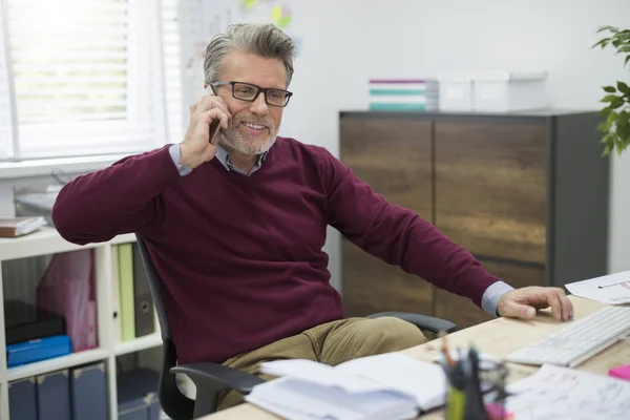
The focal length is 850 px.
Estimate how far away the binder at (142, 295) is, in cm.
322.0
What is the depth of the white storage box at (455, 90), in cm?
354.7
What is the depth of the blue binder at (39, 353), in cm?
295.7
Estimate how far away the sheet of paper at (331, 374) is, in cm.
129.5
